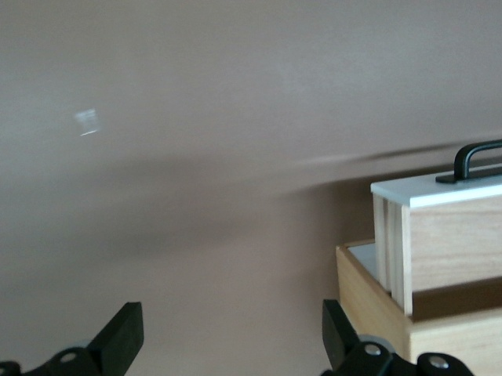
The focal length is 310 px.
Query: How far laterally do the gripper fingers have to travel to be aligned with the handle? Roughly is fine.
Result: Right 22 cm.
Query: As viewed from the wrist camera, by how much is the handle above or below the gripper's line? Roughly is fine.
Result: Up 7 cm.
